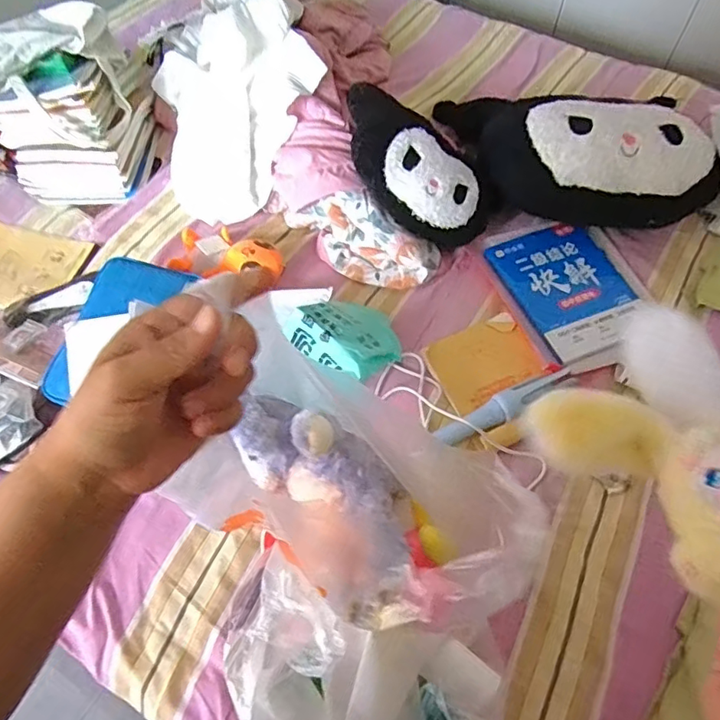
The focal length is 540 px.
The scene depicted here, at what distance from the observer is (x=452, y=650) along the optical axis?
619 millimetres

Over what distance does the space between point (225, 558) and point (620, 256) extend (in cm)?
93.5

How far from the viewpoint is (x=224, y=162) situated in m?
1.149

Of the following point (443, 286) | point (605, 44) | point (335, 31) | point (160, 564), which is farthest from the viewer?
point (605, 44)

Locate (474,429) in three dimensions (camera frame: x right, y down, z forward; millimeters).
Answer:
(183, 111, 856)

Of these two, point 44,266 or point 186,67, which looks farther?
point 186,67

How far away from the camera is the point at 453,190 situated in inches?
38.37

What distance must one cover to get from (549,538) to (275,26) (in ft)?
3.776

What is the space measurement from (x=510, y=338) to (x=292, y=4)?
35.11 inches

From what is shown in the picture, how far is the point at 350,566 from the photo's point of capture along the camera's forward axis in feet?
1.610

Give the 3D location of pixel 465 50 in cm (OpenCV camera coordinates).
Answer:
(29.4, -86.0, 150.5)

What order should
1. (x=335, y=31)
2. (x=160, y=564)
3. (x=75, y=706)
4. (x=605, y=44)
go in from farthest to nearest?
(x=605, y=44) > (x=335, y=31) > (x=75, y=706) > (x=160, y=564)

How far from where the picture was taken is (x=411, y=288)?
1027mm

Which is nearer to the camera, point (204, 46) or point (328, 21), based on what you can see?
point (204, 46)

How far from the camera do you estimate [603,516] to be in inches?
32.14

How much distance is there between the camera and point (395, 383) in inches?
36.56

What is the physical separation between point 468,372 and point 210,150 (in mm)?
734

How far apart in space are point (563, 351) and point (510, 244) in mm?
263

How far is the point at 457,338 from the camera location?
98.8 centimetres

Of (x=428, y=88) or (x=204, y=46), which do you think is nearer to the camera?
(x=204, y=46)

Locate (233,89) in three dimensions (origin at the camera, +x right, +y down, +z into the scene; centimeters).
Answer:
(-27.6, -58.9, 117.5)

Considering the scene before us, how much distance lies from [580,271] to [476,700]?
30.98 inches

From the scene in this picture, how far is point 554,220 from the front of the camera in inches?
44.64
